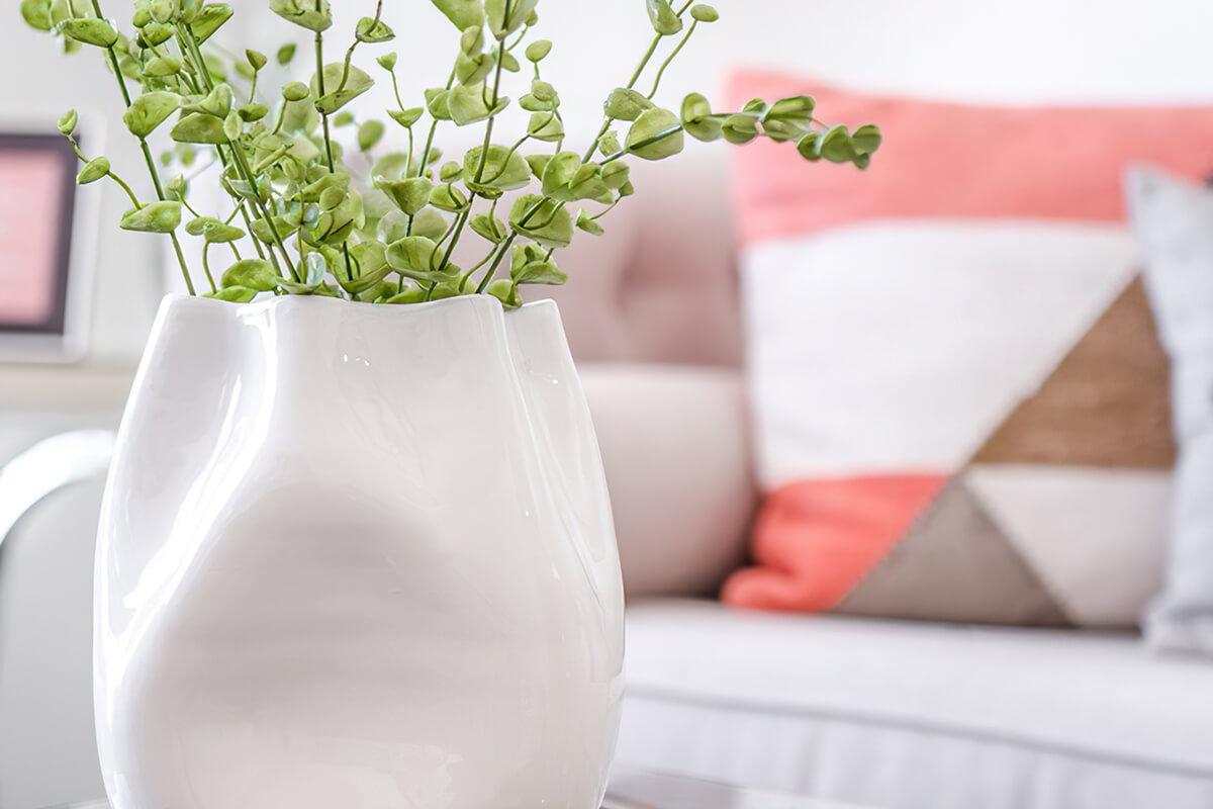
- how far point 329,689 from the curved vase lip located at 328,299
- 0.144 m
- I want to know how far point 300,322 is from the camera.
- 0.723 m
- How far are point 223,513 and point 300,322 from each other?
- 0.077 m
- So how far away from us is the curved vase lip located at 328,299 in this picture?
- 0.726 m
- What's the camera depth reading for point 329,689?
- 0.699 m
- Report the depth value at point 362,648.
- 0.700 m
